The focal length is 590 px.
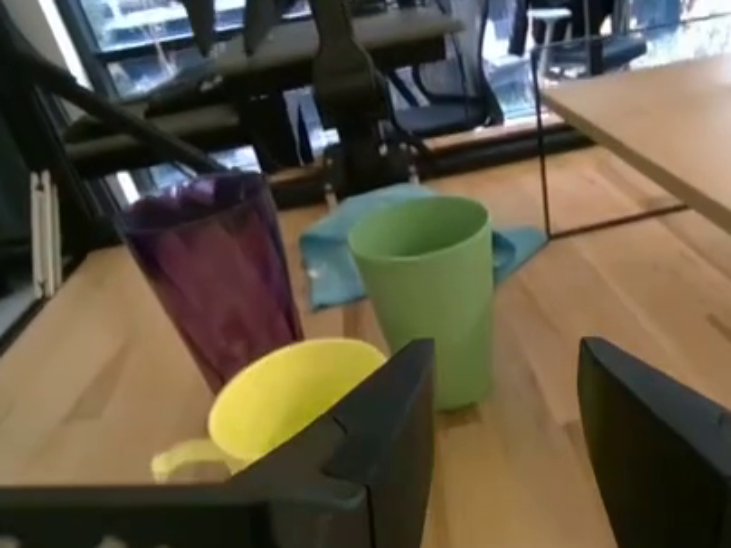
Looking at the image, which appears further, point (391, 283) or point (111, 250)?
point (111, 250)

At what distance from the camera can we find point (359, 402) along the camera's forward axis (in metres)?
0.078

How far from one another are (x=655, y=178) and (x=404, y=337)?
0.171m

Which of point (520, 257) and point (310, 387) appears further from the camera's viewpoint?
point (520, 257)

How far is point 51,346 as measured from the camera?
0.596 meters

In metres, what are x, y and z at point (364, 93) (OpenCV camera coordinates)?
(0.001, -0.213, 0.694)

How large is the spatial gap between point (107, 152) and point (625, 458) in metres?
1.096

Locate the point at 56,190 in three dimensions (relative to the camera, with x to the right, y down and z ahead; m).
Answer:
(-0.365, -0.101, 0.766)

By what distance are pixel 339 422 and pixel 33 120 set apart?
0.778m

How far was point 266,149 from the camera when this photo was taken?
111.0 centimetres

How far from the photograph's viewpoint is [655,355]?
38.0cm

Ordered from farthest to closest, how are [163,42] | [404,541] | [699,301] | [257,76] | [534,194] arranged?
[163,42] → [257,76] → [534,194] → [699,301] → [404,541]

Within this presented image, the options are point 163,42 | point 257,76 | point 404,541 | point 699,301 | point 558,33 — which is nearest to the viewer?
point 404,541

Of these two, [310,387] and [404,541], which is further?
[310,387]

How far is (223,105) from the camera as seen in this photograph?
1.150m

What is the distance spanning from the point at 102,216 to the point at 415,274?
24.00 inches

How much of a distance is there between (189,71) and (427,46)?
0.629 m

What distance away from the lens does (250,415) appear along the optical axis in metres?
0.314

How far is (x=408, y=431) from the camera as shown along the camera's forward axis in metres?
0.072

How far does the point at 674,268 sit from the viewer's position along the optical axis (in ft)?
1.526

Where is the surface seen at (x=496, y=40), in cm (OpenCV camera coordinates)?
(78.1, -139.2, 337.9)

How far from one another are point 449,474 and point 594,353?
0.885ft

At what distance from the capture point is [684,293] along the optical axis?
0.432 metres
